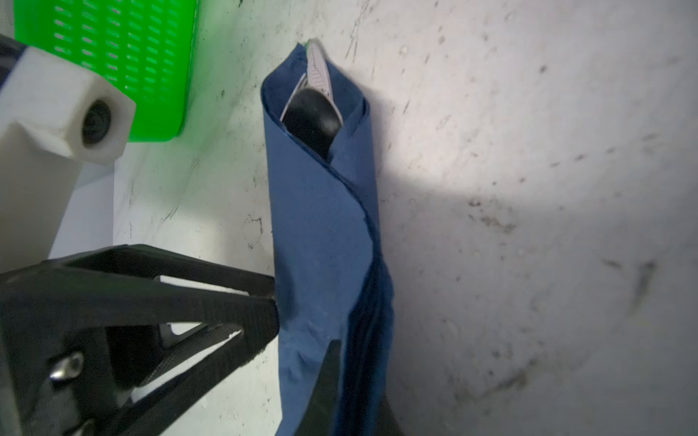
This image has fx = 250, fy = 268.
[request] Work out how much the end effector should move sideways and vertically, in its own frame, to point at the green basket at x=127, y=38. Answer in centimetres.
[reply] 16.3 centimetres to the left; 11.4 centimetres up
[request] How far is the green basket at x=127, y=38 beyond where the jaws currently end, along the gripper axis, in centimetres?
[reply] 16.2 centimetres
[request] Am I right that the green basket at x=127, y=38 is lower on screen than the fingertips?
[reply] no
